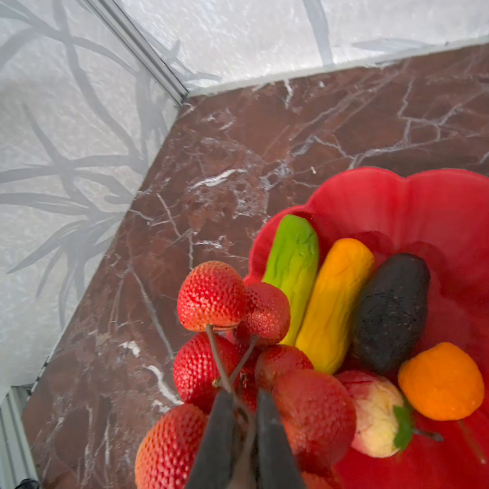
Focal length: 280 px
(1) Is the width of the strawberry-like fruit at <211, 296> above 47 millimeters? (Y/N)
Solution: N
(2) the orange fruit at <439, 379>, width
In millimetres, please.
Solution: 47 millimeters
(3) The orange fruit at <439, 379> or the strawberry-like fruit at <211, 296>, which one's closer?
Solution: The strawberry-like fruit
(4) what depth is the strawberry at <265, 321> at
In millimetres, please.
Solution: 153 millimeters
